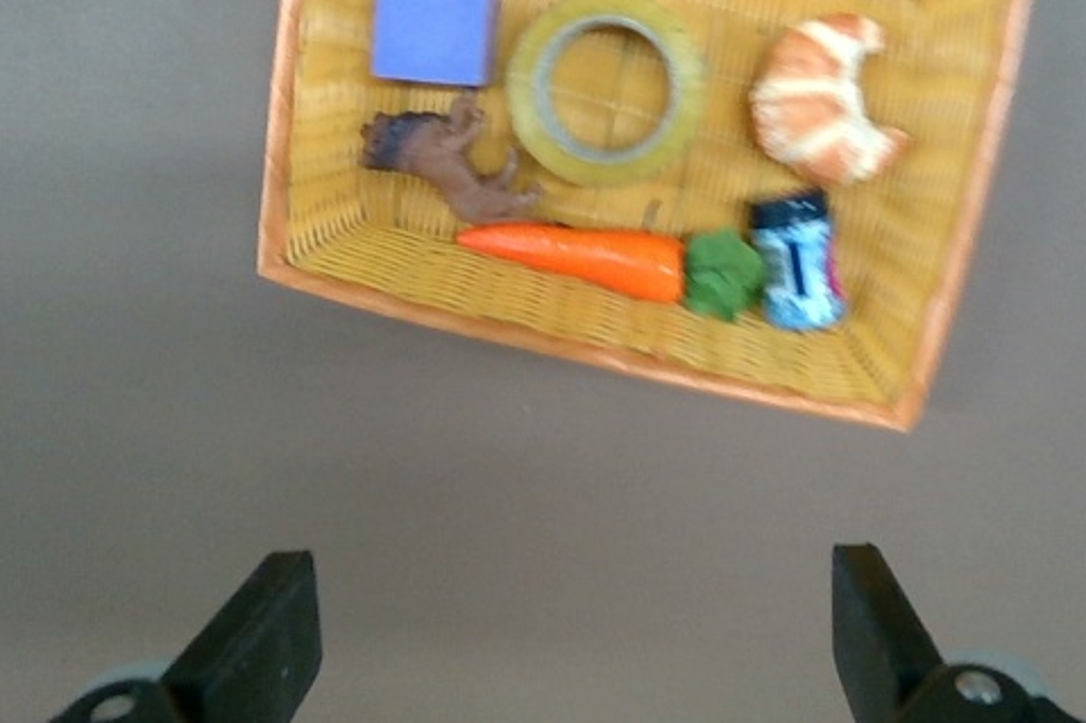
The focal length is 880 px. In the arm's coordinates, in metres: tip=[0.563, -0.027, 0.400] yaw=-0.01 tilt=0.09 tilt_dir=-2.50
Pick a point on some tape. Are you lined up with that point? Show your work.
Tape: pixel (597, 10)
Going straight down, the gripper lands at: (654, 234)
Offset right in the image ≈ -0.031 m
Offset up in the image ≈ 0.133 m
Image right, in the arm's axes = (cos(yaw), sin(yaw)) = (cos(-0.01), sin(-0.01)) = (1.000, -0.010)
Image up, in the arm's axes = (-sin(yaw), cos(yaw)) = (0.010, 1.000)
Move = offset right × image right + offset up × image up = -0.031 × (1.000, -0.010) + 0.133 × (0.010, 1.000) = (-0.030, 0.133) m
Target = tip + move = (0.563, -0.027) + (-0.030, 0.133) = (0.533, 0.106) m
Distance to move = √((-0.030)² + 0.133²) = 0.136 m
Lined up (within 0.02 m)? 0.136 ≥ 0.02, so no
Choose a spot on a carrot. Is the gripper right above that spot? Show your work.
Carrot: pixel (633, 261)
Going straight down, the gripper lands at: (654, 234)
Offset right in the image ≈ -0.013 m
Offset up in the image ≈ -0.015 m
Image right, in the arm's axes = (cos(yaw), sin(yaw)) = (cos(-0.01), sin(-0.01)) = (1.000, -0.010)
Image up, in the arm's axes = (-sin(yaw), cos(yaw)) = (0.010, 1.000)
Move = offset right × image right + offset up × image up = -0.013 × (1.000, -0.010) + (-0.015) × (0.010, 1.000) = (-0.013, -0.015) m
Target = tip + move = (0.563, -0.027) + (-0.013, -0.015) = (0.550, -0.042) m
Distance to move = √((-0.013)² + (-0.015)²) = 0.01985 m
Lined up (within 0.02 m)? 0.01985 < 0.02, so yes
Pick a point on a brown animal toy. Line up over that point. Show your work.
Brown animal toy: pixel (427, 146)
Going straight down, the gripper lands at: (654, 234)
Offset right in the image ≈ -0.136 m
Offset up in the image ≈ 0.056 m
Image right, in the arm's axes = (cos(yaw), sin(yaw)) = (cos(-0.01), sin(-0.01)) = (1.000, -0.010)
Image up, in the arm's axes = (-sin(yaw), cos(yaw)) = (0.010, 1.000)
Move = offset right × image right + offset up × image up = -0.136 × (1.000, -0.010) + 0.056 × (0.010, 1.000) = (-0.135, 0.057) m
Target = tip + move = (0.563, -0.027) + (-0.135, 0.057) = (0.428, 0.030) m
Distance to move = √((-0.135)² + 0.057²) = 0.147 m
Already lined up (within 0.02 m)? 0.147 ≥ 0.02, so no
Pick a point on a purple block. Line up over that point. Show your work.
Purple block: pixel (436, 16)
Going straight down, the gripper lands at: (654, 234)
Offset right in the image ≈ -0.115 m
Offset up in the image ≈ 0.128 m
Image right, in the arm's axes = (cos(yaw), sin(yaw)) = (cos(-0.01), sin(-0.01)) = (1.000, -0.010)
Image up, in the arm's axes = (-sin(yaw), cos(yaw)) = (0.010, 1.000)
Move = offset right × image right + offset up × image up = -0.115 × (1.000, -0.010) + 0.128 × (0.010, 1.000) = (-0.114, 0.129) m
Target = tip + move = (0.563, -0.027) + (-0.114, 0.129) = (0.449, 0.102) m
Distance to move = √((-0.114)² + 0.129²) = 0.172 m
Already lined up (within 0.02 m)? 0.172 ≥ 0.02, so no
